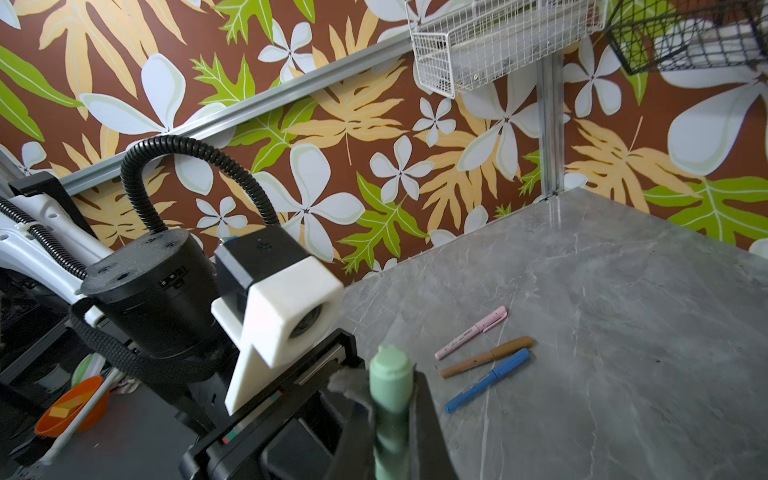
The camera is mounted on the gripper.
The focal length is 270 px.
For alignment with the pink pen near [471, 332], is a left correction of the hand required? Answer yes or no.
No.

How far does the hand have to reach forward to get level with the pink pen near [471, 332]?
About 26 cm.

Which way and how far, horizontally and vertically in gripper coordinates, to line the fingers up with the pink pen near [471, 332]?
14 cm to the right and 23 cm down.

